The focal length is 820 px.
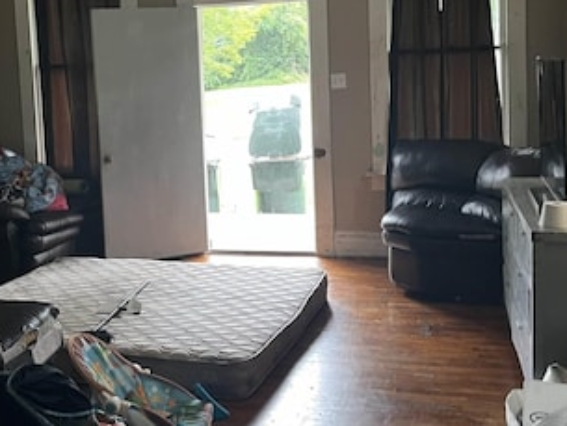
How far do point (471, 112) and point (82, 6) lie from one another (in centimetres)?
281

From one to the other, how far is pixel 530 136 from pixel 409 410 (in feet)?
8.73

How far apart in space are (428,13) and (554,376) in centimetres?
298

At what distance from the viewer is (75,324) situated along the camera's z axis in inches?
151

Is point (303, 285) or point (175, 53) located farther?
point (175, 53)

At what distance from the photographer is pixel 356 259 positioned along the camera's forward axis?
575cm

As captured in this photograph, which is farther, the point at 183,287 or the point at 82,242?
the point at 82,242

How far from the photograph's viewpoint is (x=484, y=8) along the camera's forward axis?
210 inches

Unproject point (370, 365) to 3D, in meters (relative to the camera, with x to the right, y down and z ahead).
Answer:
(0.38, 0.68, 3.86)

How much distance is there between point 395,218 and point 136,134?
1883 millimetres

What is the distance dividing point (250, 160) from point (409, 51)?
4.54 feet

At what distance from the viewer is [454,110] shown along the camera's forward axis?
5.49m

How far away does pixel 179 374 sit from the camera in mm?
3534

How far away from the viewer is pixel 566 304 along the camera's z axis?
3.22 metres

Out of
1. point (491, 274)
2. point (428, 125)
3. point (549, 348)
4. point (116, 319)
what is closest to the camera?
point (549, 348)

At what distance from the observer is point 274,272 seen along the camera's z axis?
4.75m

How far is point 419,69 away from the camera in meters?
5.49

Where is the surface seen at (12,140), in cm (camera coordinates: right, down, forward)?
(-205, -54, 598)

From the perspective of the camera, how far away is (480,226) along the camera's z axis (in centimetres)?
461

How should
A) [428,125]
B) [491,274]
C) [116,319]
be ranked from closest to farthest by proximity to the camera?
[116,319]
[491,274]
[428,125]

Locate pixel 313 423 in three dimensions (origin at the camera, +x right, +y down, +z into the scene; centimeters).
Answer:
(10, 80, 328)

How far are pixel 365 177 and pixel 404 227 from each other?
1.01m

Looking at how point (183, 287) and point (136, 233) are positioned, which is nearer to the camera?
point (183, 287)
